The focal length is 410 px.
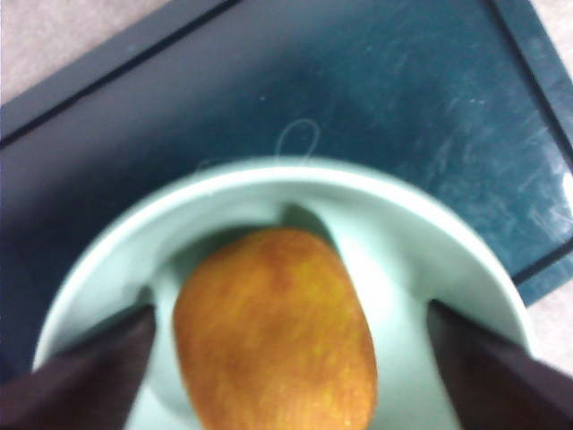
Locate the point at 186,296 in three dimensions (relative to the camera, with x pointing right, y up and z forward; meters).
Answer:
(-0.029, -0.022, 0.110)

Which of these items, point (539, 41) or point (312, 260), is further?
point (539, 41)

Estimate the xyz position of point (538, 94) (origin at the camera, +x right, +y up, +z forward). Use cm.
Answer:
(9.2, 4.5, 15.2)

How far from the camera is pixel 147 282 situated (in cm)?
12.4

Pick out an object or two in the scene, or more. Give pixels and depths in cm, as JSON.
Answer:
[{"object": "mint-teal bowl", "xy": [295, 175], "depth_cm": 12.3}, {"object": "orange fruit", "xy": [273, 332], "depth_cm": 10.3}]

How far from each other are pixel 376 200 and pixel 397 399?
0.261ft

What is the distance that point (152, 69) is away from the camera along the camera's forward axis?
5.75 inches

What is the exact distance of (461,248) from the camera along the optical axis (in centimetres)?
12.3

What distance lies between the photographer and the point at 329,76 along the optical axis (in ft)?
0.491

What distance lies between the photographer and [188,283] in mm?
112

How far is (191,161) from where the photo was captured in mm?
149

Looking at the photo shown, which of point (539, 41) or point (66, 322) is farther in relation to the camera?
point (539, 41)

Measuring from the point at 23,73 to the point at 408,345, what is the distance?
0.563ft

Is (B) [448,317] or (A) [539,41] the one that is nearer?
(B) [448,317]

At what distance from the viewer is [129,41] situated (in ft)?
0.469

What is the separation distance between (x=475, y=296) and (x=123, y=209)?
0.123 metres

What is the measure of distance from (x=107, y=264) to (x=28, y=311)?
0.223ft

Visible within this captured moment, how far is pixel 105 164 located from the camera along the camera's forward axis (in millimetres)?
147
